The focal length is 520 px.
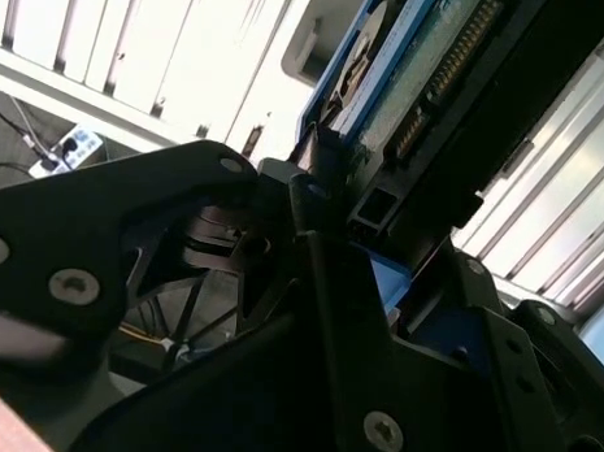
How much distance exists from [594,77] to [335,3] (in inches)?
8.26

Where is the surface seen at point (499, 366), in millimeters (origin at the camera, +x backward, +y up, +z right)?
(-86, -24, 34)

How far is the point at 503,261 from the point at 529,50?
0.428 meters

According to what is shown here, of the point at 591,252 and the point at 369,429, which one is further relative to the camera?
the point at 591,252

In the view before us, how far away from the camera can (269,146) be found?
17.30 inches

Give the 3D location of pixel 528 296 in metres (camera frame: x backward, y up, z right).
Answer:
(-0.507, -0.072, 0.228)

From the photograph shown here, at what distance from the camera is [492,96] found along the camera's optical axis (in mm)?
98

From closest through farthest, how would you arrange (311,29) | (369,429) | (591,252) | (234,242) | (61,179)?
(369,429)
(61,179)
(234,242)
(311,29)
(591,252)

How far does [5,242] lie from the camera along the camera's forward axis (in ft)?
0.238

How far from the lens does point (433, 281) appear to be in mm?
126

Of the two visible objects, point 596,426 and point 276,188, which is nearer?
point 596,426

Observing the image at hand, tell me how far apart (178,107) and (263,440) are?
0.393 meters

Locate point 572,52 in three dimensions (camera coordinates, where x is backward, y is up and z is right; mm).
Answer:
(-92, 32, 50)

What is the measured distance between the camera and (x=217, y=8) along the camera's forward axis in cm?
38.0

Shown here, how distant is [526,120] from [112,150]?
139.9 cm

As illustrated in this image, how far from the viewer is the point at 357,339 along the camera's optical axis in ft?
0.255

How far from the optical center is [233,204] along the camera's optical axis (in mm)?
109

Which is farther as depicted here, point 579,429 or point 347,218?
point 347,218

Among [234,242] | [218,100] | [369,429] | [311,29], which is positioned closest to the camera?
[369,429]

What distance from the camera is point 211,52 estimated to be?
39.9 cm

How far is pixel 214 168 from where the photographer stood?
107mm

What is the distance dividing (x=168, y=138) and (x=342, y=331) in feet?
1.287

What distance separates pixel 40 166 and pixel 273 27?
4.026 feet
